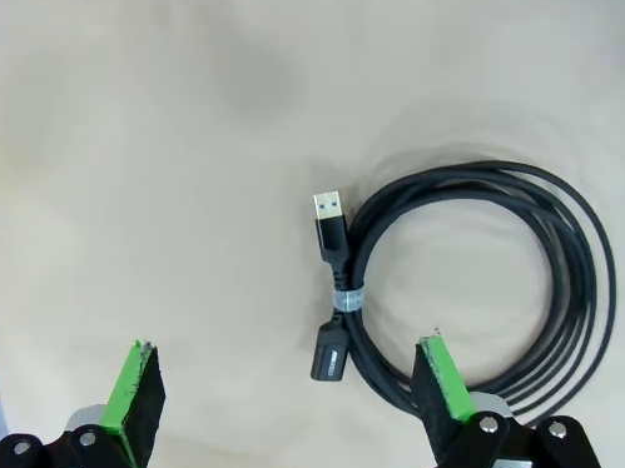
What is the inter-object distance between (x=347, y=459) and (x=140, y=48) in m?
0.284

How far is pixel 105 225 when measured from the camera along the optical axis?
247 mm

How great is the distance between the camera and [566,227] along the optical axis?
0.205 m

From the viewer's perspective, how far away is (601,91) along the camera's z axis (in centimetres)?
19.6

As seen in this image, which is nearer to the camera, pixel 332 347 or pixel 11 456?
pixel 11 456

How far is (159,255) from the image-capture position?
249 millimetres

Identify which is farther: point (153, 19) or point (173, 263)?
point (173, 263)

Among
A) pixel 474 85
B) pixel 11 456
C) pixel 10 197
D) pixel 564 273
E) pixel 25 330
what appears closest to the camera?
pixel 11 456

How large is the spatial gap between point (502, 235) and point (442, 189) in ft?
0.148

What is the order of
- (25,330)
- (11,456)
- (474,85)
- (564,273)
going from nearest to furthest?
(11,456), (474,85), (564,273), (25,330)

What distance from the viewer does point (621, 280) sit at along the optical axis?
8.82 inches

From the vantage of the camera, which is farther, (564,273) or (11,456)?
(564,273)

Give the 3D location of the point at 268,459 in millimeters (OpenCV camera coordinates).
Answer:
(-29, 157, 288)

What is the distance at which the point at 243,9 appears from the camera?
20.4 cm

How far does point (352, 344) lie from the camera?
23.8 cm

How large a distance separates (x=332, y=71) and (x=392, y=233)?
0.086 m

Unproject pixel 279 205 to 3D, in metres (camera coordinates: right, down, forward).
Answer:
(-0.017, -0.014, 0.233)

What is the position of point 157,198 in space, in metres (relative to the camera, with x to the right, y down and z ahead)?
(-0.085, -0.020, 0.238)

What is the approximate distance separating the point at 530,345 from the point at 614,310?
0.056 m

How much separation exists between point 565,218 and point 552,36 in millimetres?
93

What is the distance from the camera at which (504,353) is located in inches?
9.65

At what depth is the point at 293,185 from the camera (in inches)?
9.01

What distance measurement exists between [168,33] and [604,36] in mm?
228
